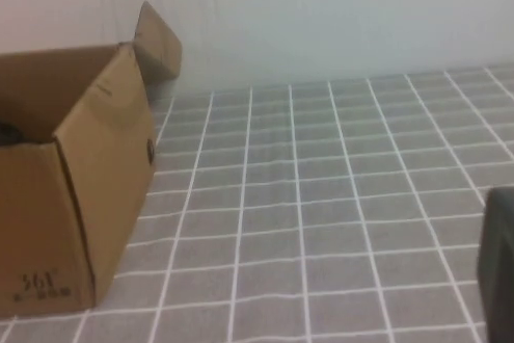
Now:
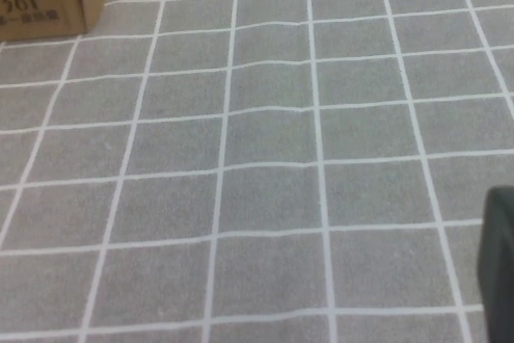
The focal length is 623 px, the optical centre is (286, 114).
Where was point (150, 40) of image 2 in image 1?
[153, 313]
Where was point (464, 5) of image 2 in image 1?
[447, 279]
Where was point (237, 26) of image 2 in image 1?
[237, 299]
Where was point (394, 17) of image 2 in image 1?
[383, 290]
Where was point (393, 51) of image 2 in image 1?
[383, 327]
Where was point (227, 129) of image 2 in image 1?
out of view
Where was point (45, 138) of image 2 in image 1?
out of view
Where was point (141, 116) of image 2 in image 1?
out of view
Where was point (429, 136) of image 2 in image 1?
out of view
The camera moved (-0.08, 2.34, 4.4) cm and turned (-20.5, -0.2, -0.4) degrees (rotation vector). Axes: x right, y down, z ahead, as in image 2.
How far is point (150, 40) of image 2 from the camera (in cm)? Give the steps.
In image 1: (153, 313)
Lens distortion: small
Corrected for the turn = (153, 313) rotated by (20.5, 0.2, 0.4) degrees = (161, 83)
Disparity in y = 83 - 40 = 43 px
Pixels from centre = 83 - 114 = -31 px
Depth = (focal length · move down - pixels from centre · move ahead) / disparity = (623 · 2.34 - (-31) · 4.4) / 43 = (1457.82 - (-136.4)) / 43 = 1594.22 / 43 = 37.1 cm
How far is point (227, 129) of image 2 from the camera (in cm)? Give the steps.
In image 1: out of view, so can't triangulate
Depth ≈ 31.8 cm
